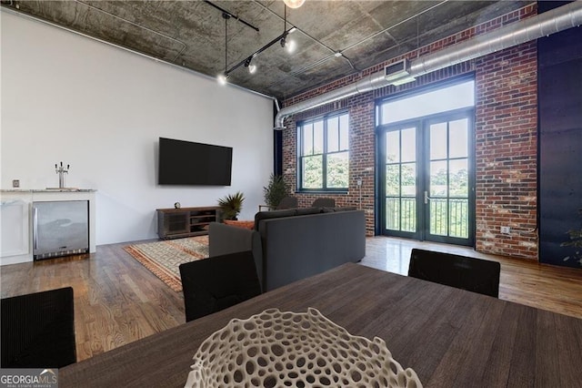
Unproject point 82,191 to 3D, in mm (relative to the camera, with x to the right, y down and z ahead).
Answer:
(-3210, -35, 3936)

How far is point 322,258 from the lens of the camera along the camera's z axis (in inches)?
118

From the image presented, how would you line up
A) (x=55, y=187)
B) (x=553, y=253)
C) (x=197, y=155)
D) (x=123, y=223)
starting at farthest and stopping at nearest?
(x=197, y=155), (x=123, y=223), (x=55, y=187), (x=553, y=253)

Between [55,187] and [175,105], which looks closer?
[55,187]

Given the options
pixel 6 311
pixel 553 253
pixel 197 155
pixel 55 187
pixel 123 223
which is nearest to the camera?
pixel 6 311

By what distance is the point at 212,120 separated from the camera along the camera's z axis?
20.2ft

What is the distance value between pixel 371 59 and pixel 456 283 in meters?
5.15

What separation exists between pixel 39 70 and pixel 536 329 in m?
6.21

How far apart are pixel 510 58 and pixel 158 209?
21.7ft

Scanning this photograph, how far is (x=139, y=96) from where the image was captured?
16.5 ft

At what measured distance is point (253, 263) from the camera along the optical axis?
120 cm

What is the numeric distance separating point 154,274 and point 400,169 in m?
4.73

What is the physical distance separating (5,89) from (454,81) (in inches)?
284

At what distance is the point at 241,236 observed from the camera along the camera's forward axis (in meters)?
2.55

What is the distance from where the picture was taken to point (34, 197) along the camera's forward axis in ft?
11.7

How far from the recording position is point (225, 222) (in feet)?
11.0

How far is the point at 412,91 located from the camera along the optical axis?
16.6 ft

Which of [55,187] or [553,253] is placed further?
[55,187]

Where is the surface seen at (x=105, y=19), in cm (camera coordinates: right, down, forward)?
(-292, -274, 402)

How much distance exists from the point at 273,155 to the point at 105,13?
4.66 m

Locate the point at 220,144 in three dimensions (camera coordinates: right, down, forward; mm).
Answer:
(-1749, -1230, 6348)

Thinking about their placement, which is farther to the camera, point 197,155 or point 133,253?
point 197,155

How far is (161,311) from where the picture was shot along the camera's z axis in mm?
2164
